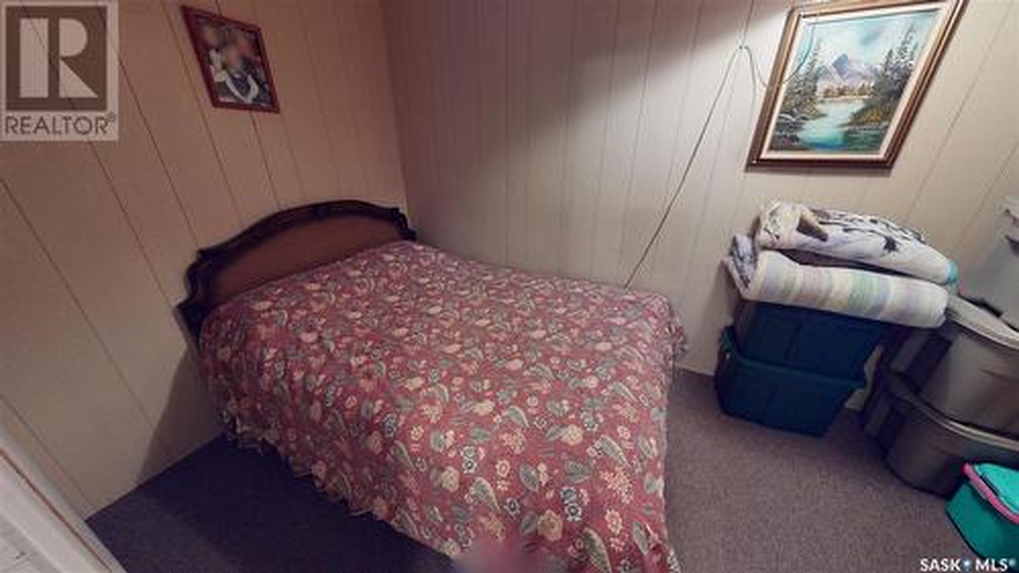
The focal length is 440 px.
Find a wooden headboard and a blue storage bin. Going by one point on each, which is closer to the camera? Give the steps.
Wooden headboard: pixel (286, 251), depth ≈ 188.5 cm
Blue storage bin: pixel (808, 337), depth ≈ 162.4 cm
Comparison: 162.4 < 188.5
Answer: blue storage bin
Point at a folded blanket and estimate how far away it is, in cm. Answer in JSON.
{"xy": [838, 290], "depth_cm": 147.0}
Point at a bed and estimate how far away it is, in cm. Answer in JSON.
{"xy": [445, 390], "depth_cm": 131.6}
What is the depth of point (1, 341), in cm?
130.7
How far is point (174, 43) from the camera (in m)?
1.50
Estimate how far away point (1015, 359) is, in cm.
132.2
